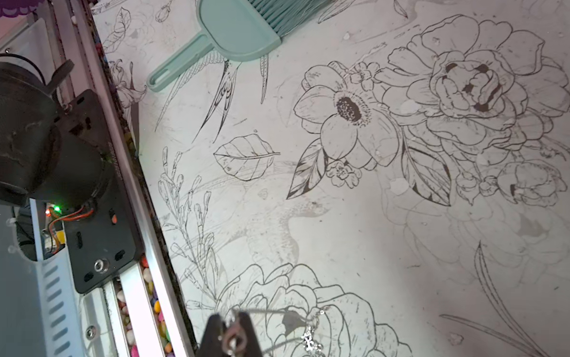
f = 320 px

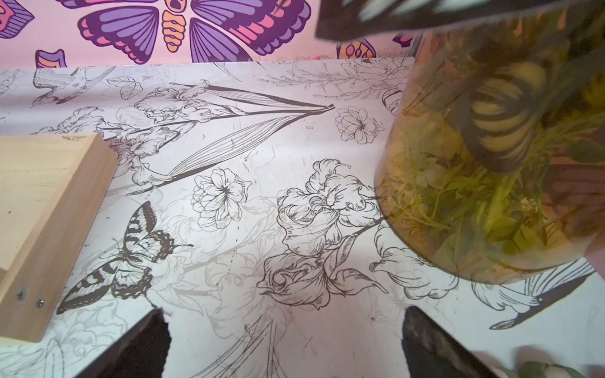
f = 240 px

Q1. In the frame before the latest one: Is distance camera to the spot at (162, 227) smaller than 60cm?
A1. yes

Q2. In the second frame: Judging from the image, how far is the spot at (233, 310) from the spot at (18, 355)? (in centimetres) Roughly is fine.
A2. 13cm

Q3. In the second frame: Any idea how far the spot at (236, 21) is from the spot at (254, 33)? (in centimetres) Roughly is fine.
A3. 3cm

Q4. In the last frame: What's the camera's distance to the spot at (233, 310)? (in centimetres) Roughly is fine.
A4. 17cm

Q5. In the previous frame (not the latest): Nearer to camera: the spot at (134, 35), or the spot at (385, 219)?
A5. the spot at (385, 219)

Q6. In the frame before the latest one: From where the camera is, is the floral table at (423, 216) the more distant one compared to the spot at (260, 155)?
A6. no

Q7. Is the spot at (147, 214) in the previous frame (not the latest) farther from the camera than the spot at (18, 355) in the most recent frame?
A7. yes

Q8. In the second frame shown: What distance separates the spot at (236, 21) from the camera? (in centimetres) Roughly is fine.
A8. 36cm

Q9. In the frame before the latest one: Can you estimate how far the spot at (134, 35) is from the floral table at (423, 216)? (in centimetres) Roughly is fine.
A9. 34cm

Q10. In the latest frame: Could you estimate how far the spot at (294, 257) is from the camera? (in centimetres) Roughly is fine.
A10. 19cm

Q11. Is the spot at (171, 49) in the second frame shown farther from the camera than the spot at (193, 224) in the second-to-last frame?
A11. yes

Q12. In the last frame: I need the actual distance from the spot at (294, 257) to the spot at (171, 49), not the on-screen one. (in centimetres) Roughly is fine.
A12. 38cm

